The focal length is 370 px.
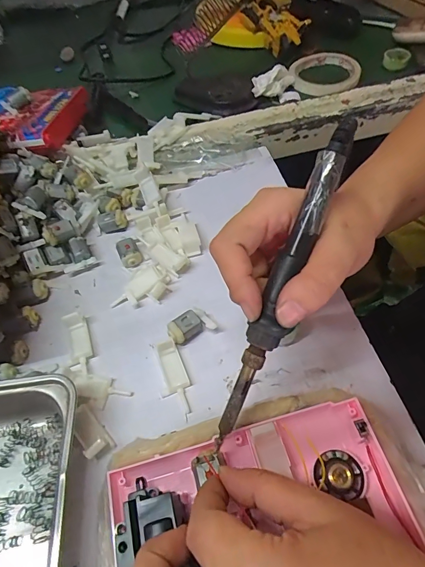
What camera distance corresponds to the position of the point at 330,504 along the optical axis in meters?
0.17

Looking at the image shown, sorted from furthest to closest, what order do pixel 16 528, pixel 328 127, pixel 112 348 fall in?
pixel 328 127, pixel 112 348, pixel 16 528

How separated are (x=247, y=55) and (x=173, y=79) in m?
0.13

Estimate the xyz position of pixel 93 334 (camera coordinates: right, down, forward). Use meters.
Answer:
(-0.105, 0.045, 0.326)

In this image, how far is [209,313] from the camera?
0.33 meters

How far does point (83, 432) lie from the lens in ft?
0.91

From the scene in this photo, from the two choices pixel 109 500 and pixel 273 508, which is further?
pixel 109 500

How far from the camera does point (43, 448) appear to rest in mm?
270

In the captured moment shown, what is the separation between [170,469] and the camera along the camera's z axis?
230 mm

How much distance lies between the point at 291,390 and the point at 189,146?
300 mm

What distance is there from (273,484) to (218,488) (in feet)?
0.10

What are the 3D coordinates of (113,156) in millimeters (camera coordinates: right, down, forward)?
(-110, -140, 409)

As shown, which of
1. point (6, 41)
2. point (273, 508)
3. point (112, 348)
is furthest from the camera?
point (6, 41)

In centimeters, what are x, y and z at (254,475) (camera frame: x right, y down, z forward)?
(2.2, 10.0, 19.2)

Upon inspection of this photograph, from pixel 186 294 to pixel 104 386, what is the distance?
4.18 inches

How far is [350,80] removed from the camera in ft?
1.62

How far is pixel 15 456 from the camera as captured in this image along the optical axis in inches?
10.60

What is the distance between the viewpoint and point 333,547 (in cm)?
14.5

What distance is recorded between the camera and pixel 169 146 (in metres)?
0.44

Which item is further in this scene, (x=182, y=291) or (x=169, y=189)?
(x=169, y=189)

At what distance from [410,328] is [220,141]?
0.31 m

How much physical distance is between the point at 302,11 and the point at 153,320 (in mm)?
534
